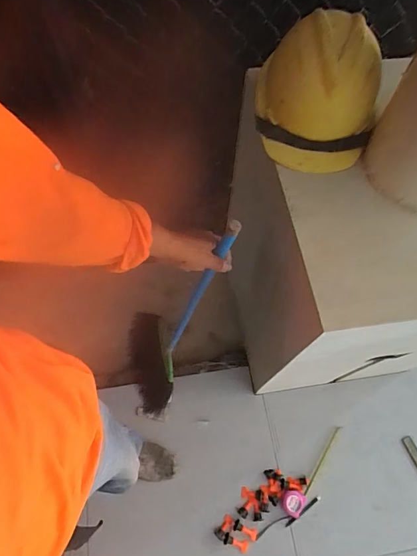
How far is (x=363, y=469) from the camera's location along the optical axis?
4.185ft

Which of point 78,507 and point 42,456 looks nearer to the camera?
point 42,456

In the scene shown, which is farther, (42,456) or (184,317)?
(184,317)

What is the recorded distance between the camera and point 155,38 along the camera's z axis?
33.14 inches

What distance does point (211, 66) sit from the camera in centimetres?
91.2

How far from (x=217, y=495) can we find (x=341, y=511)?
0.40 metres

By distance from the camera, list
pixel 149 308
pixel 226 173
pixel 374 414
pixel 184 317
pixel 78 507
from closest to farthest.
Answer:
pixel 78 507 → pixel 184 317 → pixel 226 173 → pixel 374 414 → pixel 149 308

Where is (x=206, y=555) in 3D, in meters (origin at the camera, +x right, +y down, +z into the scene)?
(-0.007, 0.818, 1.128)

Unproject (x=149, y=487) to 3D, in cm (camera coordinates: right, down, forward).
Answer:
(-18.4, 65.2, 118.8)

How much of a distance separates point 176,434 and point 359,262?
3.003 ft

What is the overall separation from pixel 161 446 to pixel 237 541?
0.35 metres

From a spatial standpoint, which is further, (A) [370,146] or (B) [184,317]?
(B) [184,317]

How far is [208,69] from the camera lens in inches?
36.43

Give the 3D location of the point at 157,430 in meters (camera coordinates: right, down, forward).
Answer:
(-0.170, 0.508, 1.271)

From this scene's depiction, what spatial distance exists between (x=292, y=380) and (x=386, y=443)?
38.8 cm

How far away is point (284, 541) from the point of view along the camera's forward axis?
3.792 feet

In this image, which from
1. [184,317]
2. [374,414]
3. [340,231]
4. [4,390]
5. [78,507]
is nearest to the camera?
[4,390]

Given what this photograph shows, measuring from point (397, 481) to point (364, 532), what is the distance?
0.19 m

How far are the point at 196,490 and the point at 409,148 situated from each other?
111.2 centimetres

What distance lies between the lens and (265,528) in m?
1.17

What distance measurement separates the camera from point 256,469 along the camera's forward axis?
122.6cm

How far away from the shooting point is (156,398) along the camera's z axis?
130.0 centimetres

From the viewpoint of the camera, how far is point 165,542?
1.13 m
